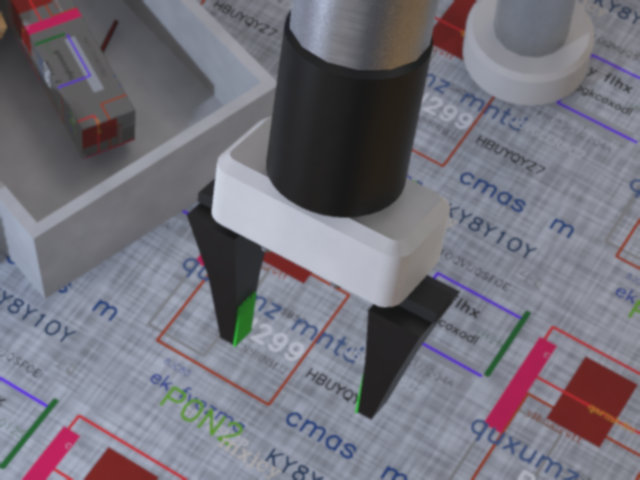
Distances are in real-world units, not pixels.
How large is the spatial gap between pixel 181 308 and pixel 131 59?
0.698 feet

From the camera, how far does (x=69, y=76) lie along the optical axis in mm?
1271

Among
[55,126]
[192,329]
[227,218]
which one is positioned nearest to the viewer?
[227,218]

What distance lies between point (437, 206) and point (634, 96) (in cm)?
63.1

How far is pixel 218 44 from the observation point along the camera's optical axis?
4.166ft

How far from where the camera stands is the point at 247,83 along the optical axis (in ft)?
4.15

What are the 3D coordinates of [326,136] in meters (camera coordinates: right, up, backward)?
(0.002, 0.039, -0.701)

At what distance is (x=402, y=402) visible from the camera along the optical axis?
1.20 metres

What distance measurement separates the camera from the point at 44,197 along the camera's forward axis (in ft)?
4.19

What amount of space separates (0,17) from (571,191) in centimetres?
41.6

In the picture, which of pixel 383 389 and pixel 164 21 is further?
pixel 164 21

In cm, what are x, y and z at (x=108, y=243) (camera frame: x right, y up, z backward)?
(-14.2, -0.2, -124.1)

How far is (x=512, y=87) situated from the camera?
1316mm

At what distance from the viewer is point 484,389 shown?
3.966 feet

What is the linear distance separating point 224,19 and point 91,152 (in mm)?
163

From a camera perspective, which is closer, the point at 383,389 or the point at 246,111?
the point at 383,389

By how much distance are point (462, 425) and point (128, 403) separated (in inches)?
8.54

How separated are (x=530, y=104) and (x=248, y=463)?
0.35m

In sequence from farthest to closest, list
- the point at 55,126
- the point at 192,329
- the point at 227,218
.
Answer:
1. the point at 55,126
2. the point at 192,329
3. the point at 227,218

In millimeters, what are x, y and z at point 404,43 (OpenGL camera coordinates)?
(31, 72, -678)

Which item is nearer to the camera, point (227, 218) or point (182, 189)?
point (227, 218)

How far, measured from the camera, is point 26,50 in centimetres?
131.4

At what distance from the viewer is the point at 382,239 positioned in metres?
0.73
